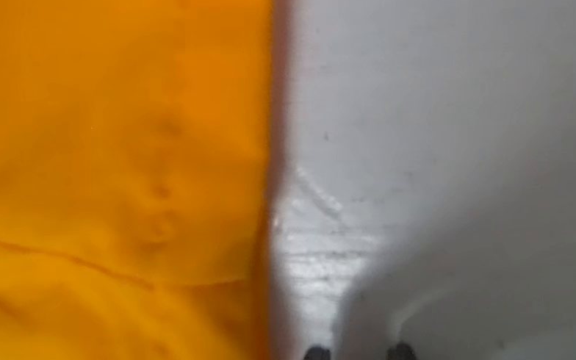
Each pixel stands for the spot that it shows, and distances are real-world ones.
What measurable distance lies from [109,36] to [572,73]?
0.280ft

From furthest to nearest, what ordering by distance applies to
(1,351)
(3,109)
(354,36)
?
(1,351) → (3,109) → (354,36)

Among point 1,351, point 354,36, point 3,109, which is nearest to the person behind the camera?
point 354,36

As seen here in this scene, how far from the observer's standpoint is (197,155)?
4.04 inches

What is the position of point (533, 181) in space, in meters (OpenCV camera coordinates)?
(0.042, 0.000, 0.080)

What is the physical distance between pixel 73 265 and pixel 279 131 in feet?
0.191

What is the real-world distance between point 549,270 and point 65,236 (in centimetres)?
10.0

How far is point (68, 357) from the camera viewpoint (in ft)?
0.444

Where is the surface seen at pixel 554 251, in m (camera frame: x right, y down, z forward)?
(0.046, 0.011, 0.082)

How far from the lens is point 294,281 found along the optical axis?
0.351 feet

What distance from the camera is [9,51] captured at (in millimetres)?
110

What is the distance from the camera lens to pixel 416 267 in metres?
0.095

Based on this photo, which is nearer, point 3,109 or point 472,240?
point 472,240

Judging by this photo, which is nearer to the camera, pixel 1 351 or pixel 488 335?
pixel 488 335

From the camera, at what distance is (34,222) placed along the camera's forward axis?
0.122 meters

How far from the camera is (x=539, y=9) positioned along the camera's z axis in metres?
0.071

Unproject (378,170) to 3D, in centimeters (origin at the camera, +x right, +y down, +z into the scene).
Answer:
(1.7, -0.2, 9.2)

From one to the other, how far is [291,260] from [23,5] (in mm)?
73

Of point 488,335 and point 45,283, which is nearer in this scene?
point 488,335

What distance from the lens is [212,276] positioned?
0.110 metres

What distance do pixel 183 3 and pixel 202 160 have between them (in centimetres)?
2.9

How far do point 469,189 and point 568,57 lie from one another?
2.7 centimetres

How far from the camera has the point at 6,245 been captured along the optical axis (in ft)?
0.428
